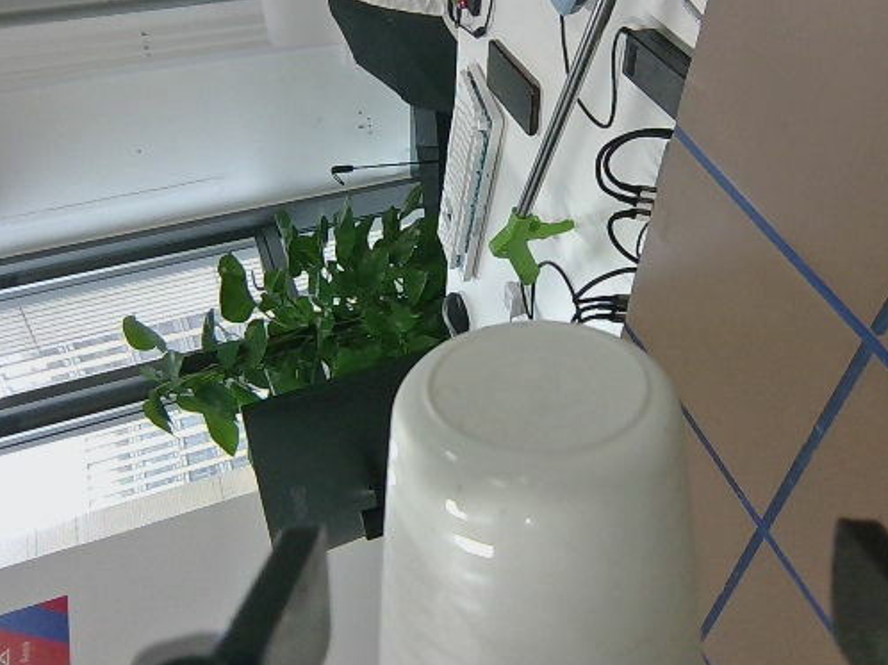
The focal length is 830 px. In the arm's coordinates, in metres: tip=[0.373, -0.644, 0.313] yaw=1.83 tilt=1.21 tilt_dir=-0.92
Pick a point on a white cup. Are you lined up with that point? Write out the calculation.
White cup: at (539, 537)
Where the gripper would land if lowered vertically: (574, 540)
Error right in the picture ≈ 0.011 m, ignoring height (the point only appears left of the landing spot because of the viewpoint)
Error up in the picture ≈ 0.017 m
Picture right, in the arm's axes = (cos(yaw), sin(yaw)) = (cos(1.83), sin(1.83)) = (-0.256, 0.967)
Picture up, in the arm's axes = (-sin(yaw), cos(yaw)) = (-0.967, -0.256)
Move = error right × picture right + error up × picture up = 0.011 × (-0.256, 0.967) + 0.017 × (-0.967, -0.256) = (-0.019, 0.006) m
Goal = tip + move = (0.373, -0.644) + (-0.019, 0.006) = (0.354, -0.638) m
Length of the move = √((-0.019)² + 0.006²) = 0.01992 m
Lined up (within 0.02 m)? 0.01992 < 0.02, so yes
